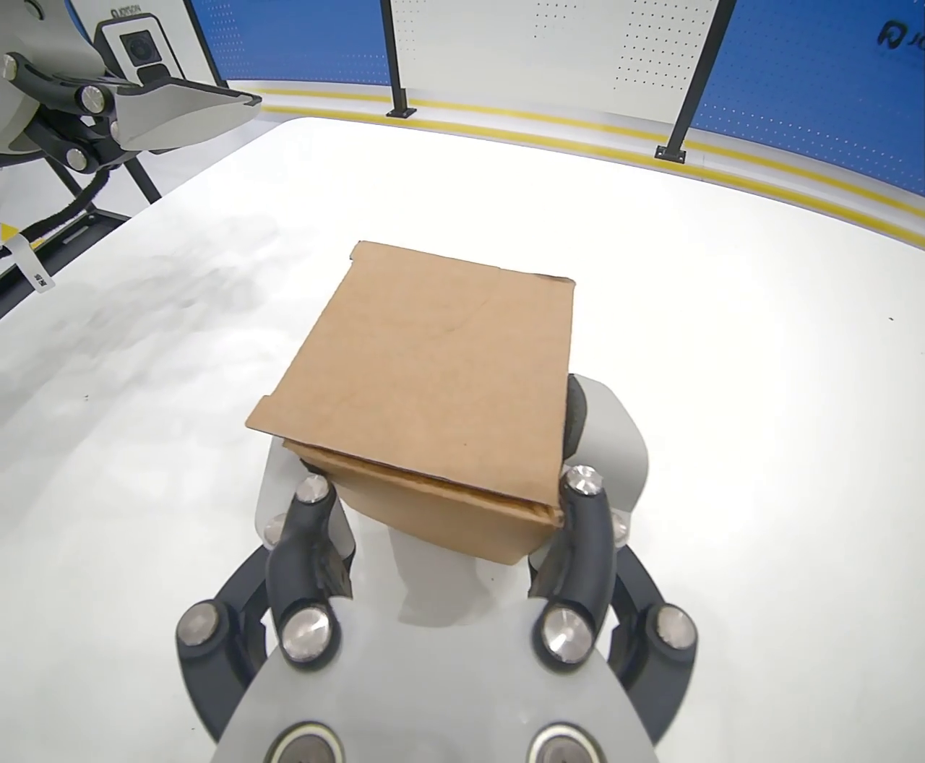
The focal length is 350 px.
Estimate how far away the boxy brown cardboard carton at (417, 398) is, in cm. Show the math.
Physical size ≈ 7.6 cm
Endpoints: (284, 374), (563, 426)
Size in the image = √((563 − 284)² + (426 − 374)²) = 284 px
Distance = focal length × physical size / size in the image = 350 × 7.6 / 284 = 9.4 cm
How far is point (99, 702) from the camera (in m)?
0.13
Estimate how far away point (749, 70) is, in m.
1.18
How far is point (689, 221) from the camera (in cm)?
29.9
